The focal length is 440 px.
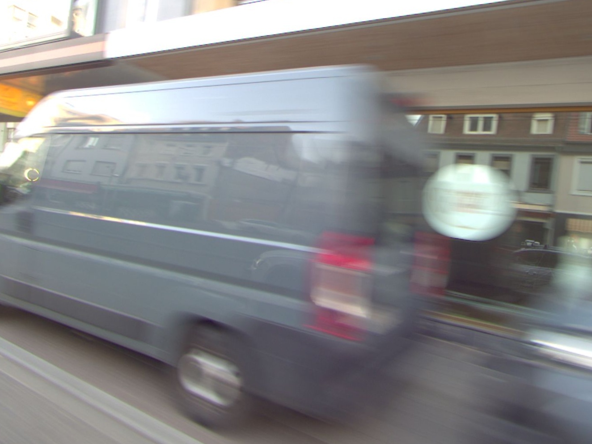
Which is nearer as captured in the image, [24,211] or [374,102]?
[374,102]

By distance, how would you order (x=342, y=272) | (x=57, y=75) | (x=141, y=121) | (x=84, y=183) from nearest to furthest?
(x=342, y=272) < (x=141, y=121) < (x=84, y=183) < (x=57, y=75)

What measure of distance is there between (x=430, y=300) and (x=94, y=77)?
7.78 m

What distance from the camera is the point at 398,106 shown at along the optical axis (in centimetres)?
323

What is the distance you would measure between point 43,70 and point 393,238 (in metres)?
8.32

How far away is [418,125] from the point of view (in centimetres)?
377

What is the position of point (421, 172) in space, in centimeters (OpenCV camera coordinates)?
(108, -41, 376)

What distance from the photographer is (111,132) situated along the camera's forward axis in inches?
147

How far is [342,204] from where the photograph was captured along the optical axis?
8.27 feet

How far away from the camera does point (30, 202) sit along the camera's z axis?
4.25 metres

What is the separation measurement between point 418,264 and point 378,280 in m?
0.92

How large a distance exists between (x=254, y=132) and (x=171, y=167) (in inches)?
30.2

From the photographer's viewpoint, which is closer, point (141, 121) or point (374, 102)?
point (374, 102)

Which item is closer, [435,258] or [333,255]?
[333,255]

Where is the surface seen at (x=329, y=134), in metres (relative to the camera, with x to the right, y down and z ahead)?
(0.20, -0.50, 2.61)

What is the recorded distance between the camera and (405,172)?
11.2 ft

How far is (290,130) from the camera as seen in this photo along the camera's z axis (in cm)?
277

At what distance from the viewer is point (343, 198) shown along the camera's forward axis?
252 centimetres

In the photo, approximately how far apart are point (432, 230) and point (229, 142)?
2.11 meters

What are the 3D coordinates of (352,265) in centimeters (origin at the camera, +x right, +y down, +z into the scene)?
(35, 26, 266)

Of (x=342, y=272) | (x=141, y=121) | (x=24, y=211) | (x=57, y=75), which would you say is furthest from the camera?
(x=57, y=75)

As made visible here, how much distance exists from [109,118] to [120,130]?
0.20m

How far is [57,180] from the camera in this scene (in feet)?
13.4
